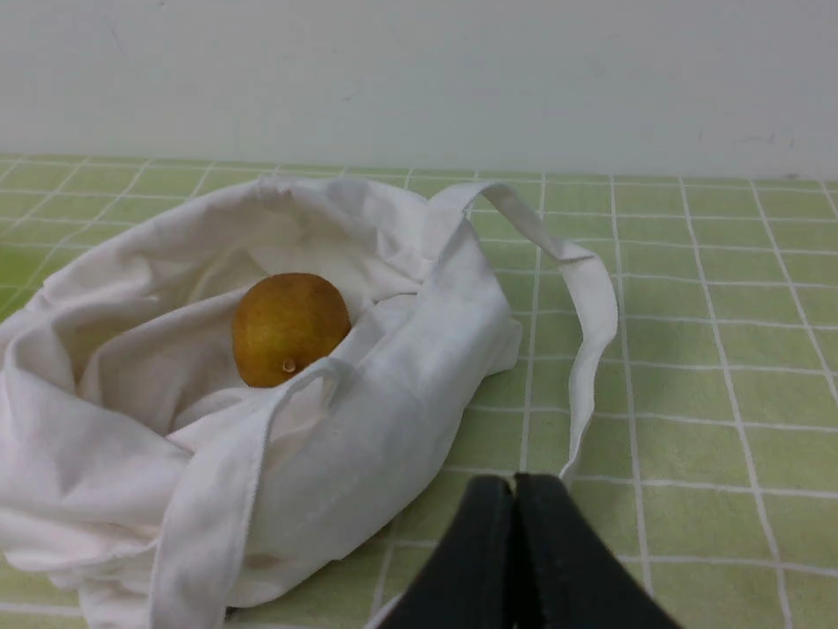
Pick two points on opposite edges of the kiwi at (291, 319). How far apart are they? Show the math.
Actual size ≈ 5.3 cm
Edge pixels: (234, 355), (338, 290)
Size in the image = √((338 - 234)² + (355 - 290)²) = 123 px
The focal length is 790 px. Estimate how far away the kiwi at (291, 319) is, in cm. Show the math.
Distance from the camera = focal length · actual size / size in the image = 790 · 5.3 / 123 = 34.0 cm
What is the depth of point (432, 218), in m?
0.367
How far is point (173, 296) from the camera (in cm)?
36.5
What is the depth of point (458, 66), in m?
0.562
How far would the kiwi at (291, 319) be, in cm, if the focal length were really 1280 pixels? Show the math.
Distance from the camera = focal length · actual size / size in the image = 1280 · 5.3 / 123 = 55.2 cm
